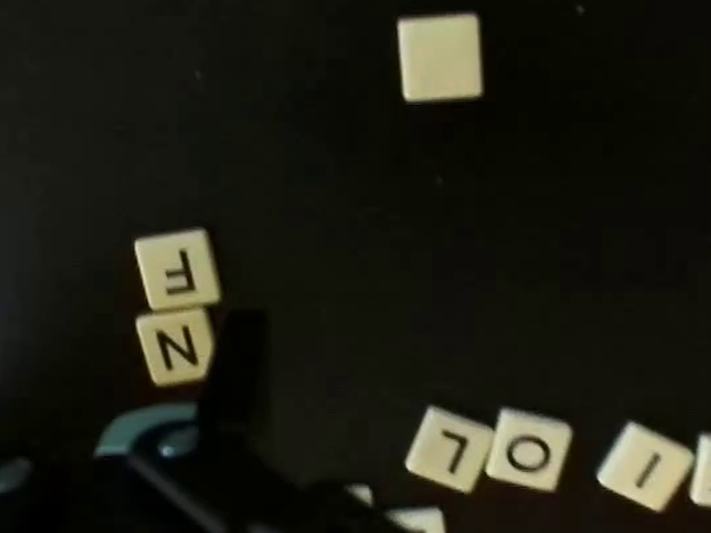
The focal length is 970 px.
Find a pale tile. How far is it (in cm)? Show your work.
Location: (173, 255)
Edge pixels: (141, 278), (214, 263)
Apparent span = sqrt((214 - 141)**2 + (278 - 263)**2) = 75 px
Real span ~ 2.0 cm
Distance from the camera = focal length * real span / apparent span = 970 * 2.0 / 75 = 25.9 cm
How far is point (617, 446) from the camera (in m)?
0.260
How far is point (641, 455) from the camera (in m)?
0.258
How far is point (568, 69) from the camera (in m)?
0.234
